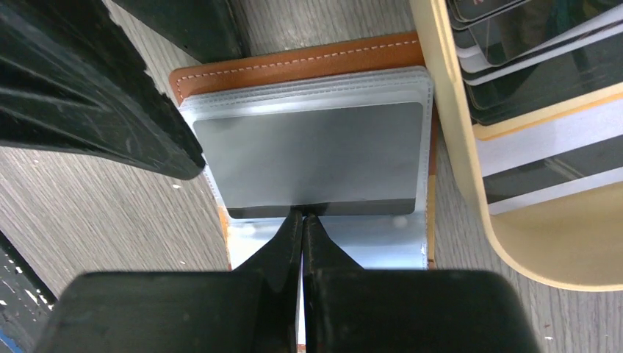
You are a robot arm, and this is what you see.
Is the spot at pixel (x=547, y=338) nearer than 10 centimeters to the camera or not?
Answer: no
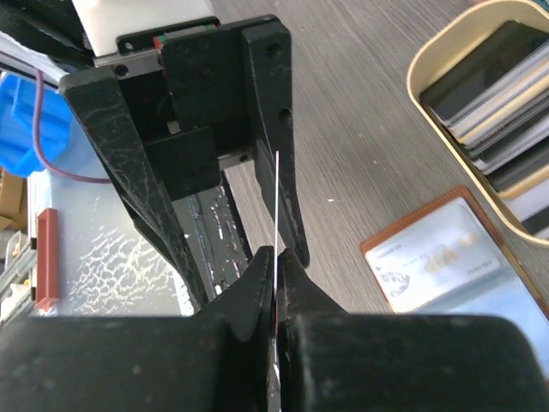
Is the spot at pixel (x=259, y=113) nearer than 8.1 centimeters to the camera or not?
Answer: no
